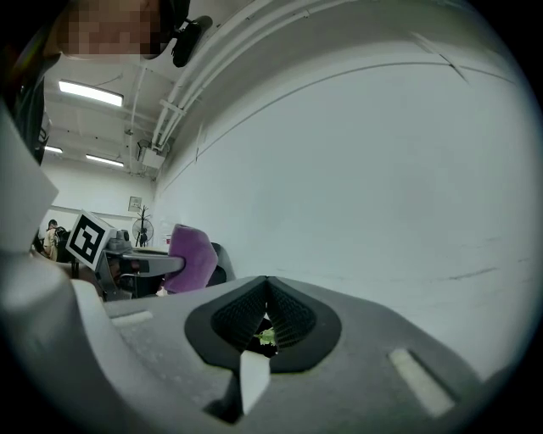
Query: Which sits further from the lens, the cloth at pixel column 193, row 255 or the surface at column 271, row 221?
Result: the surface at column 271, row 221
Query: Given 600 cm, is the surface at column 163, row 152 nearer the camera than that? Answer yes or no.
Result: yes
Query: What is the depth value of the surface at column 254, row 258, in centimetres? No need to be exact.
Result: 70 cm
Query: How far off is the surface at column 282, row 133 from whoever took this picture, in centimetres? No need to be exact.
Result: 66 cm
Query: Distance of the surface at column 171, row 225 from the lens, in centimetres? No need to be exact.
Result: 127 cm
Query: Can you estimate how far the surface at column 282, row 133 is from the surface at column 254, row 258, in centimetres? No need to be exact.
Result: 74 cm
